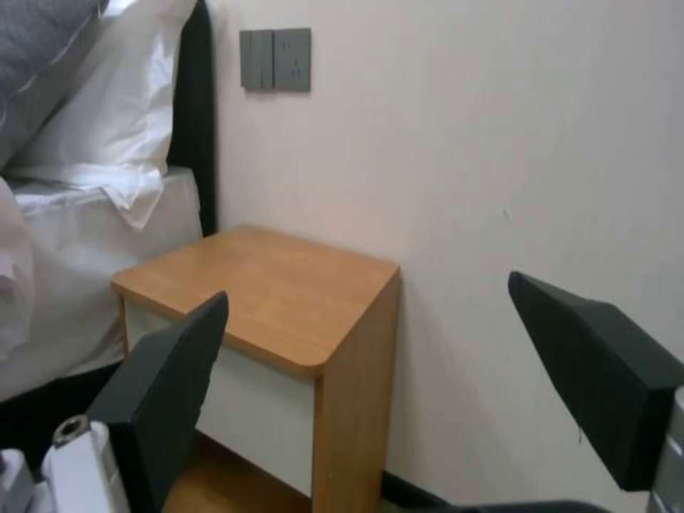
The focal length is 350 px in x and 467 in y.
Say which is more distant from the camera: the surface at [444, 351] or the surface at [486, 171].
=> The surface at [444, 351].
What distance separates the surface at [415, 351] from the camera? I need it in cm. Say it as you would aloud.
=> Seventy-two centimetres.
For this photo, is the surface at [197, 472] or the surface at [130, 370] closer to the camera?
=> The surface at [130, 370].
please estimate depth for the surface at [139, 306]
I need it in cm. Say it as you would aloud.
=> Fifty-four centimetres.
